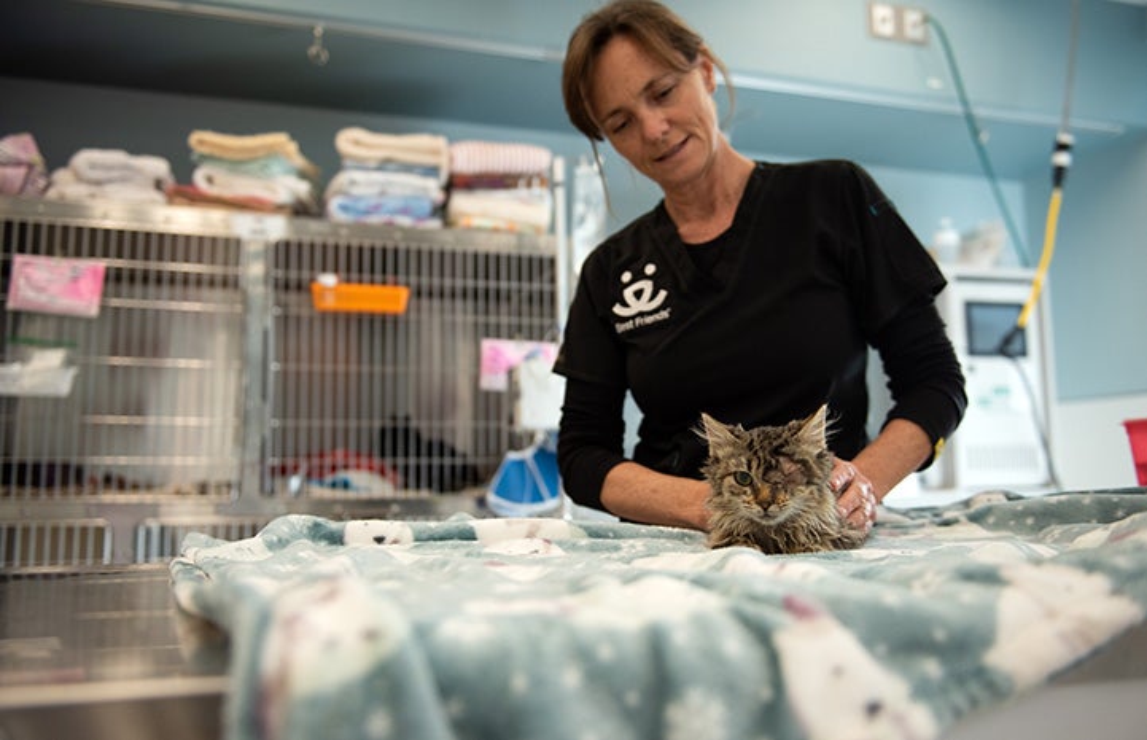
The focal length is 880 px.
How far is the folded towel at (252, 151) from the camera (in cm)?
235.5
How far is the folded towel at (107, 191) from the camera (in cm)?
225.4
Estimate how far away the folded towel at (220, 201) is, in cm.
231.2
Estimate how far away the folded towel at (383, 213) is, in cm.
242.2
